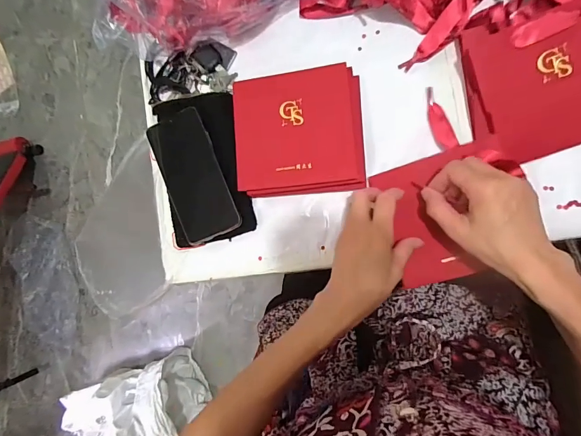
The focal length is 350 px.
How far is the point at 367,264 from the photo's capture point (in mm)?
356

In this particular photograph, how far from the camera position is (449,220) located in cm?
36.6

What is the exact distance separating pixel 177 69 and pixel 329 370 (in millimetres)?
440

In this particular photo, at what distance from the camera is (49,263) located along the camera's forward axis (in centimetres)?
138.6

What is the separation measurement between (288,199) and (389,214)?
0.142m

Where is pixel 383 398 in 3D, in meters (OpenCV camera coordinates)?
(0.075, 0.146, 0.290)

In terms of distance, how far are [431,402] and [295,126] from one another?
0.309 meters

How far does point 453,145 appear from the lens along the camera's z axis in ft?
1.360

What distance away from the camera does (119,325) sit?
4.545 ft

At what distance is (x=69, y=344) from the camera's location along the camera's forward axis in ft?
4.632

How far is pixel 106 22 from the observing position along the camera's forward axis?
479mm

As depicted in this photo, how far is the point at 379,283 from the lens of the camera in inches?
14.05

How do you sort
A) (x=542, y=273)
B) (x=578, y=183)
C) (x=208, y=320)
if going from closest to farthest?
(x=542, y=273) < (x=578, y=183) < (x=208, y=320)

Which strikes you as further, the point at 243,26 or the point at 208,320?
the point at 208,320

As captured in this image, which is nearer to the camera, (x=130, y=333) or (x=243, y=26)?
(x=243, y=26)

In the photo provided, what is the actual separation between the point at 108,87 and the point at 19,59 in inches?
16.89

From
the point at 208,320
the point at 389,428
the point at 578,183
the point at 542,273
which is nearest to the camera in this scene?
the point at 389,428

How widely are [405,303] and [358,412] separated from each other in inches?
10.10

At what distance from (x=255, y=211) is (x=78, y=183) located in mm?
1281

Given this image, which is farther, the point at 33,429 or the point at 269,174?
the point at 33,429

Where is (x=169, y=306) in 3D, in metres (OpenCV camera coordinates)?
(-0.483, 0.350, 1.375)

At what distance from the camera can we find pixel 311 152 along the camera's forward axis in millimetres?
419

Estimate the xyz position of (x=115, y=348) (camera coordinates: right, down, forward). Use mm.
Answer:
(-709, 527, 1390)
